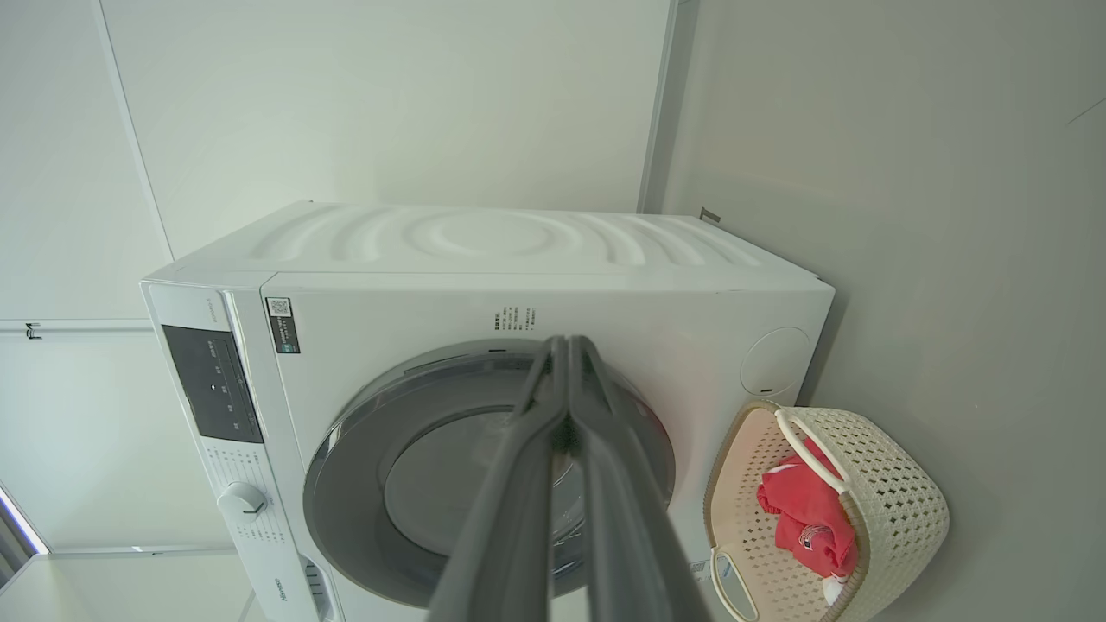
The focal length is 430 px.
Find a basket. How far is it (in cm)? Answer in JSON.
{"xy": [893, 499], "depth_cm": 35.9}
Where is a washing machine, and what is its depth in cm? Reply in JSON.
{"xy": [355, 322], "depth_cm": 41.8}
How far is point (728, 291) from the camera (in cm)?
47.0
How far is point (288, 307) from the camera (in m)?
0.394
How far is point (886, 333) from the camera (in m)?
0.483
